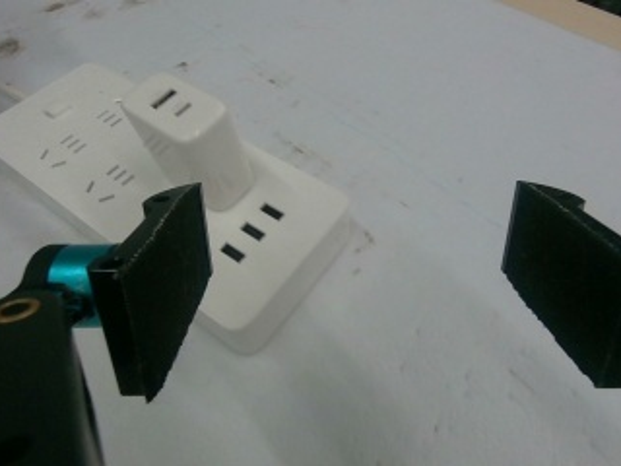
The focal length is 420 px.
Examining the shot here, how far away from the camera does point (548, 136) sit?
263 mm

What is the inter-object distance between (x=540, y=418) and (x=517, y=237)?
4.37 inches

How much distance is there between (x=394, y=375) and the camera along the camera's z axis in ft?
0.61

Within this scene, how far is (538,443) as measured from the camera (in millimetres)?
167

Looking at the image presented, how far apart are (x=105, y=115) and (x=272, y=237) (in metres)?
0.14

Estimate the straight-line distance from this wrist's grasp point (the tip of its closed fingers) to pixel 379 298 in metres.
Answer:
0.10

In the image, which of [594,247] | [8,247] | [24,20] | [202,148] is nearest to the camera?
[594,247]

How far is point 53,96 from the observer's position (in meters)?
0.27

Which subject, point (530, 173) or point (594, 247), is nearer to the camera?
point (594, 247)

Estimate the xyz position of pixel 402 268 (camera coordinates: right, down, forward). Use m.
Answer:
(0.048, 0.018, 0.216)

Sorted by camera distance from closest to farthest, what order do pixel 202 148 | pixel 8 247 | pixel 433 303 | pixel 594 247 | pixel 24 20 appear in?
1. pixel 594 247
2. pixel 202 148
3. pixel 433 303
4. pixel 8 247
5. pixel 24 20

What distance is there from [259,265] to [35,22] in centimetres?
35.3

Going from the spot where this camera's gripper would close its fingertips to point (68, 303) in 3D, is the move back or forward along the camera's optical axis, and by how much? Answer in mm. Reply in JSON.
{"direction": "back", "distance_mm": 32}

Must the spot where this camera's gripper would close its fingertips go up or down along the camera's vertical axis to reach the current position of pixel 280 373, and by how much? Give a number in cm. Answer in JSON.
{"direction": "down", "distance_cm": 5.7}

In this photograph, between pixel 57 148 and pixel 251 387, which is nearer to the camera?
pixel 251 387

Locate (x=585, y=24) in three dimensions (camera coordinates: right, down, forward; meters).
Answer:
(0.226, -0.172, 0.338)

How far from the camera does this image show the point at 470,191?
0.792 feet

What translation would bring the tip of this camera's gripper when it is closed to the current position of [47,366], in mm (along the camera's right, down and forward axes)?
(-48, 11, -55)

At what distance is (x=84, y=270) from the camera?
0.270 ft

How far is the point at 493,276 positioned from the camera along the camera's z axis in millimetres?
210

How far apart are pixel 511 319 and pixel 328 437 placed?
0.10 metres

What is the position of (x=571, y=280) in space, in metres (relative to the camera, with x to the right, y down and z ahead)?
(0.054, 0.010, 0.085)

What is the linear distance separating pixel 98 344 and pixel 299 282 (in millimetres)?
101

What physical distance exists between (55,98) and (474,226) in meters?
0.26

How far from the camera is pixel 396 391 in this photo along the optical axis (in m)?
0.18

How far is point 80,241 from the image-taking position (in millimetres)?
239

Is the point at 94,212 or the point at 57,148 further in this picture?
the point at 57,148
